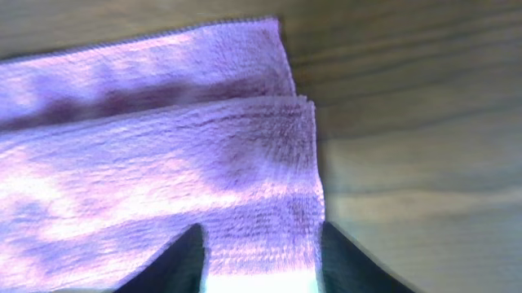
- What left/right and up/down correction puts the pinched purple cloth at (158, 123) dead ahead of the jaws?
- Left: 4.9 centimetres; up: 2.7 centimetres
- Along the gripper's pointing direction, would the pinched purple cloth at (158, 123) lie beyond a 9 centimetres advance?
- No
